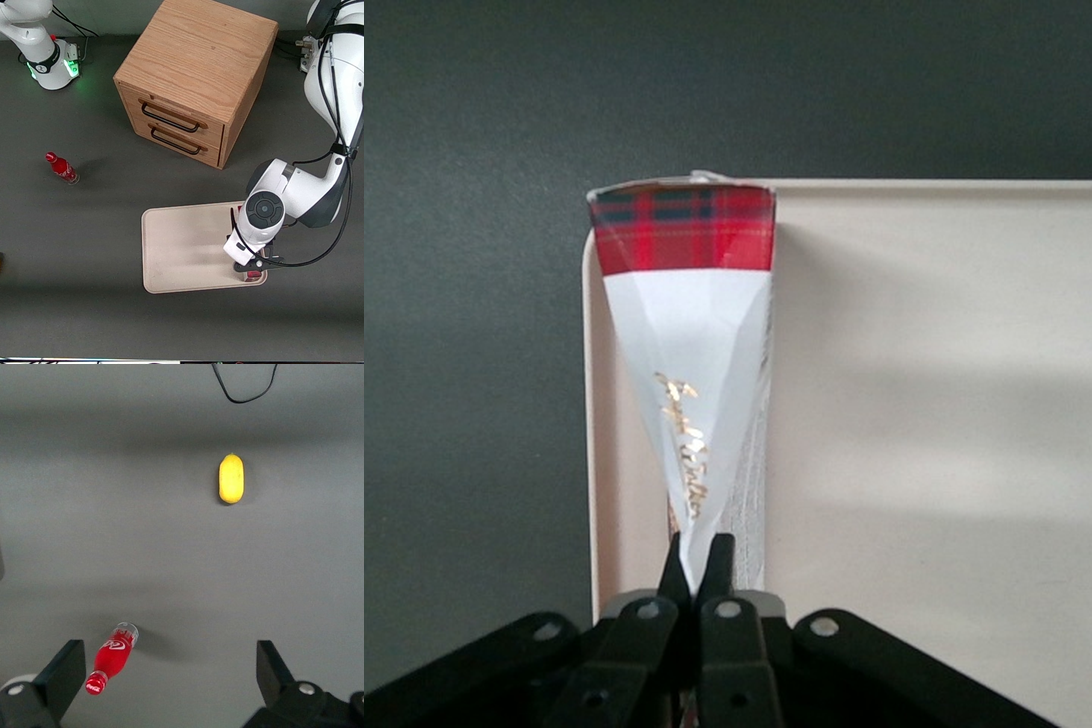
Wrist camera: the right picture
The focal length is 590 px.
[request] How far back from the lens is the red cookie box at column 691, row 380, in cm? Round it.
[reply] About 14 centimetres
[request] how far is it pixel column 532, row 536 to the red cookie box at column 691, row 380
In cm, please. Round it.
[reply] About 16 centimetres
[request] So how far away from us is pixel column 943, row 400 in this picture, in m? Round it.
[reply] About 0.24 metres
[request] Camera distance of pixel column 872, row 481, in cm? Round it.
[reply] About 25 centimetres
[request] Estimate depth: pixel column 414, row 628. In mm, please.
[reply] About 271 millimetres
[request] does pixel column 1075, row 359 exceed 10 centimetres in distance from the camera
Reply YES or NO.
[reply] YES
